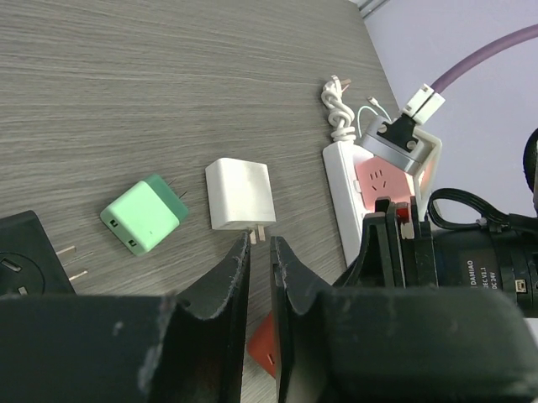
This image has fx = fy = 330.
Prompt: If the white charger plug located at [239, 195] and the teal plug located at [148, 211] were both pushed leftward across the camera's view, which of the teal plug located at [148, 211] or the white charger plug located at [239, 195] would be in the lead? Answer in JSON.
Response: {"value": "the teal plug"}

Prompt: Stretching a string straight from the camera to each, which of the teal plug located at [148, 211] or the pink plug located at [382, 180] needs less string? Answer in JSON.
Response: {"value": "the teal plug"}

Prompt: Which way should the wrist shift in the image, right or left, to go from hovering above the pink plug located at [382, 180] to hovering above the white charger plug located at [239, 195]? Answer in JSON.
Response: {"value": "left"}

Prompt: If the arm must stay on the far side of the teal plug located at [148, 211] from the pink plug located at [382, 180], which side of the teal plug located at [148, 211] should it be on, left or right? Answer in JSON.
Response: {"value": "left"}

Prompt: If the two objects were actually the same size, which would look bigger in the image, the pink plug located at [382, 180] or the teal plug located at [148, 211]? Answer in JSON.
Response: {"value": "the teal plug"}

